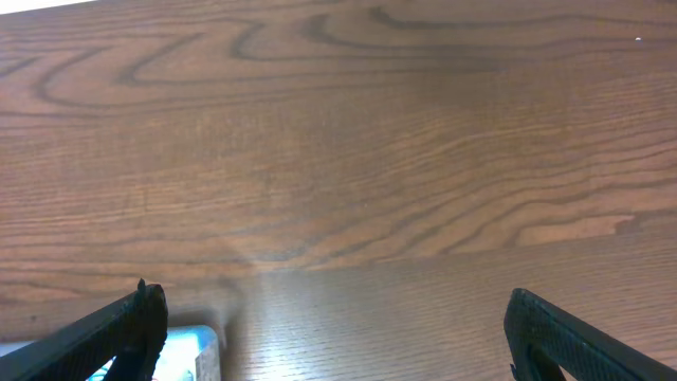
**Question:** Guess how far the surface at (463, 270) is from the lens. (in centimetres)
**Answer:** 35.2 centimetres.

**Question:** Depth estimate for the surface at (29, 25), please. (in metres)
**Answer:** 0.414 metres.

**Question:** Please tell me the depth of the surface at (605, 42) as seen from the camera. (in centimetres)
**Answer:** 37.6 centimetres.

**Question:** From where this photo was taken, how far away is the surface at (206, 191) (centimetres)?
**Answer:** 37.8 centimetres.

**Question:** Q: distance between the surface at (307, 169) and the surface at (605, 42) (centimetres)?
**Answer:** 35.9 centimetres.

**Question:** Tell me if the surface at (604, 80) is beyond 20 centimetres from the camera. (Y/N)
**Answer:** Y.

